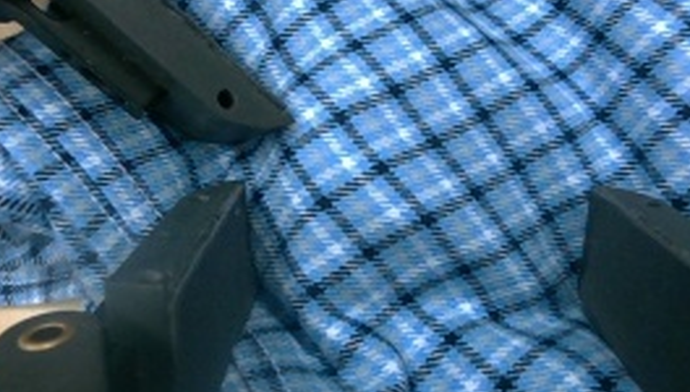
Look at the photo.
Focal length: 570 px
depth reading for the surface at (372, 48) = 10.5 cm
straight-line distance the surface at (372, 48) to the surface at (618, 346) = 6.5 cm
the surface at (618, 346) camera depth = 7.8 cm
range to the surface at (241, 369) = 8.6 cm
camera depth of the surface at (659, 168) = 9.6 cm
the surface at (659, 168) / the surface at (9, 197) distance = 11.8 cm
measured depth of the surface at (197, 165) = 11.0 cm
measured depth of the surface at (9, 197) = 10.8 cm
